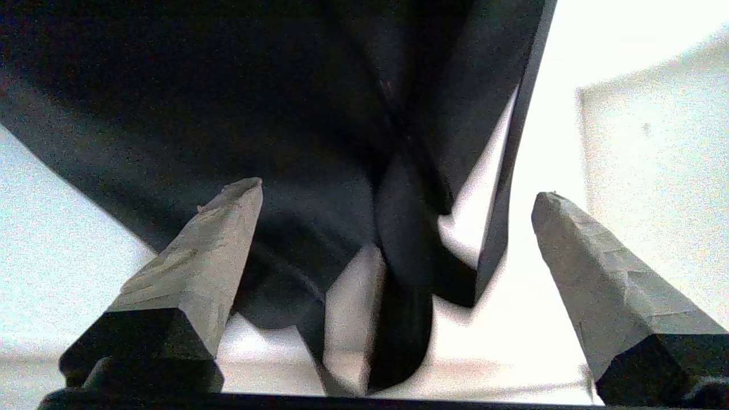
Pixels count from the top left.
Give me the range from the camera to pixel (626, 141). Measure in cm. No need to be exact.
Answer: 64 cm
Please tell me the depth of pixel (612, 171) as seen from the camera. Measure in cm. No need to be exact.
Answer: 65 cm
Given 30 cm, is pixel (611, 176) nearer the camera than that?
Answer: No
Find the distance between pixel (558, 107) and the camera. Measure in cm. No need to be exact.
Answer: 58 cm
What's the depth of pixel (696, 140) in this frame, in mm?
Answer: 579 mm
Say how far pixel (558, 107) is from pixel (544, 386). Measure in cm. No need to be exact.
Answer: 41 cm
